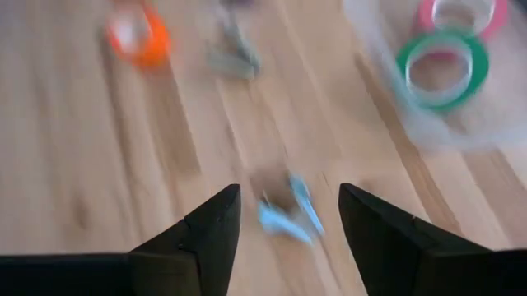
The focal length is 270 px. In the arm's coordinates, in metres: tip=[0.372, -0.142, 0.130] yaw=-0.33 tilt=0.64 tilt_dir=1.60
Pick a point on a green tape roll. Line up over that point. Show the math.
Green tape roll: at (453, 40)
Spot straight below the gripper: (319, 203)
Offset right in the image ≈ 0.103 m
Offset up in the image ≈ 0.112 m
Image right, in the arm's axes = (cos(yaw), sin(yaw)) = (cos(-0.33), sin(-0.33)) = (0.946, -0.324)
Image up, in the arm's axes = (-sin(yaw), cos(yaw)) = (0.324, 0.946)
Move = offset right × image right + offset up × image up = 0.103 × (0.946, -0.324) + 0.112 × (0.324, 0.946) = (0.134, 0.073) m
New position = tip + move = (0.372, -0.142) + (0.134, 0.073) = (0.506, -0.069) m
Distance to move = √(0.134² + 0.073²) = 0.153 m
Lined up already (within 0.02 m)? 0.153 ≥ 0.02, so no
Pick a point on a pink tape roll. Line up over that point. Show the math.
Pink tape roll: at (496, 16)
Spot straight below the gripper: (319, 203)
Offset right in the image ≈ 0.141 m
Offset up in the image ≈ 0.139 m
Image right, in the arm's axes = (cos(yaw), sin(yaw)) = (cos(-0.33), sin(-0.33)) = (0.946, -0.324)
Image up, in the arm's axes = (-sin(yaw), cos(yaw)) = (0.324, 0.946)
Move = offset right × image right + offset up × image up = 0.141 × (0.946, -0.324) + 0.139 × (0.324, 0.946) = (0.178, 0.086) m
New position = tip + move = (0.372, -0.142) + (0.178, 0.086) = (0.550, -0.056) m
Distance to move = √(0.178² + 0.086²) = 0.198 m
Lined up already (within 0.02 m)? 0.198 ≥ 0.02, so no
